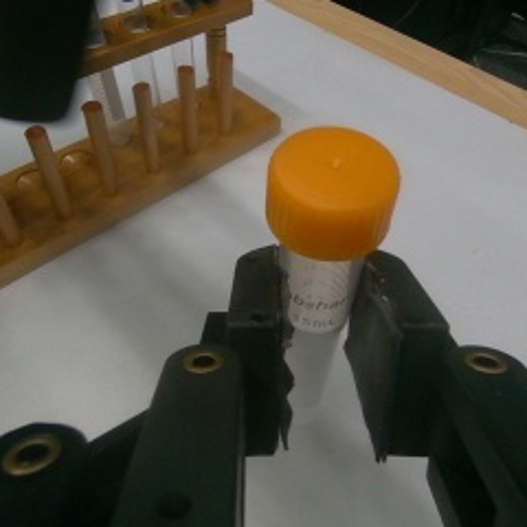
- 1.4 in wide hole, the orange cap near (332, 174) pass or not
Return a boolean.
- True
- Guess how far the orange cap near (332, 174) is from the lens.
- I'd estimate 5.9 cm.
